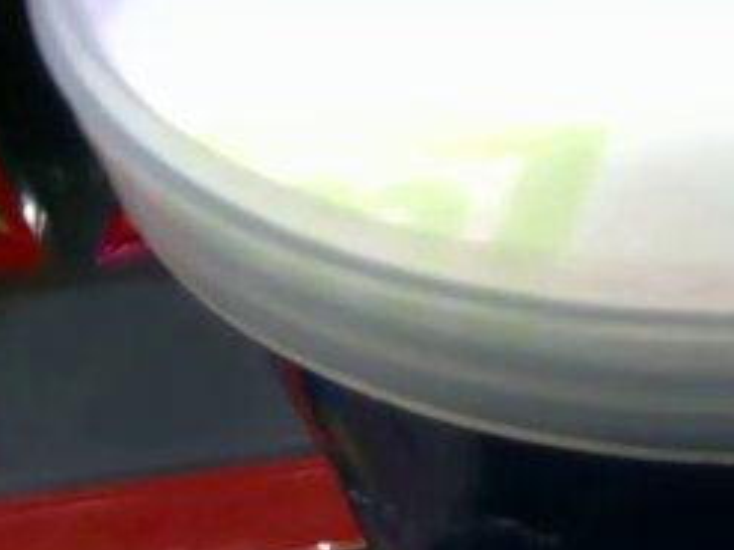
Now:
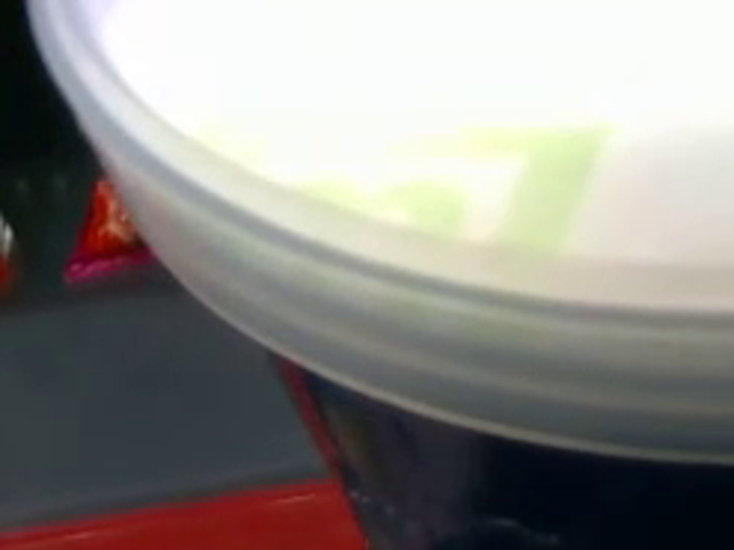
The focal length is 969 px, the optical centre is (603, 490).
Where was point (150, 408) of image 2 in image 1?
[176, 381]
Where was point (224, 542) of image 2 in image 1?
[245, 510]
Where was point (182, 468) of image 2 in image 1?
[206, 436]
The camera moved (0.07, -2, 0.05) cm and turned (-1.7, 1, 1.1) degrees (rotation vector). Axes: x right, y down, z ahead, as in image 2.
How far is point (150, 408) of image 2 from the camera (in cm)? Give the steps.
Match in image 1: (176, 381)
Lens distortion: small
Without the rotation = (176, 381) rotated by (1.7, -1, -1.1) degrees = (152, 359)
Shift in y = 359 - 408 = -49 px
Pixels from centre = 359 - 490 = -131 px
Depth = (focal length × move down - pixels from centre × move ahead) / shift = (969 × (-2) - (-131) × 0.05) / (-49) = (-1938 - (-6.55)) / (-49) = -1931.45 / (-49) = 39.4 cm
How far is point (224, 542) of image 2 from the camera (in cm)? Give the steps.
Match in image 1: (245, 510)
Lens distortion: small
Without the rotation = (245, 510) rotated by (1.7, -1, -1.1) degrees = (226, 488)
Shift in y = 488 - 542 = -54 px
Pixels from centre = 488 - 490 = -2 px
Depth = (focal length × move down - pixels from centre × move ahead) / shift = (969 × (-2) - (-2) × 0.05) / (-54) = (-1938 - (-0.1)) / (-54) = -1937.9 / (-54) = 35.9 cm
